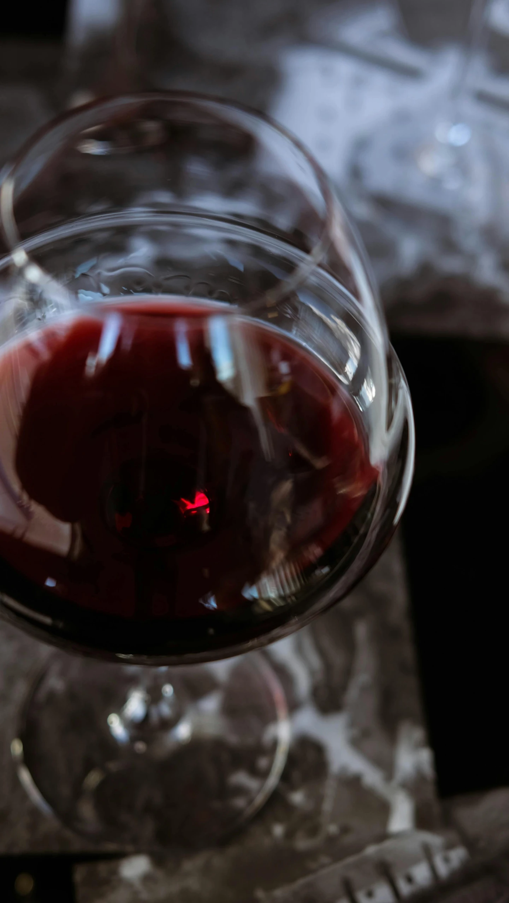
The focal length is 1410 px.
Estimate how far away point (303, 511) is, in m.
0.31
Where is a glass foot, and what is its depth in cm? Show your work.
Position in the image: (153, 747)
Edges: (15, 752), (288, 741)
Size in pixels = √((288 - 15)² + (752 - 741)²) = 273 px
Physical size ≈ 7.8 cm
Depth = focal length × physical size / size in pixels = 1410 × 7.8 / 273 = 40.3 cm
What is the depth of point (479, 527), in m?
0.43
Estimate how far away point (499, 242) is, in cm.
51.2
